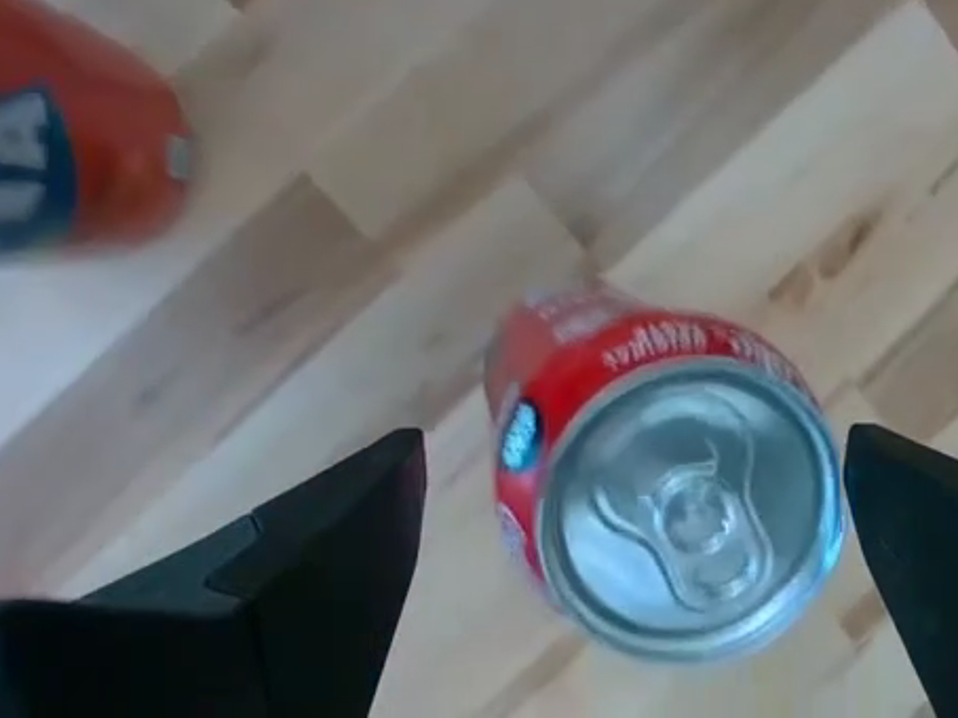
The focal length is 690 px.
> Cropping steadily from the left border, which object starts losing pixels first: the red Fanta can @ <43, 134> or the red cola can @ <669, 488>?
The red Fanta can.
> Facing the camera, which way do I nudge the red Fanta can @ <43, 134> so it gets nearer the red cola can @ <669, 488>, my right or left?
Left.
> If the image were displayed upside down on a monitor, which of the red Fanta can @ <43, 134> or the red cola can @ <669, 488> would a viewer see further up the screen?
The red cola can.
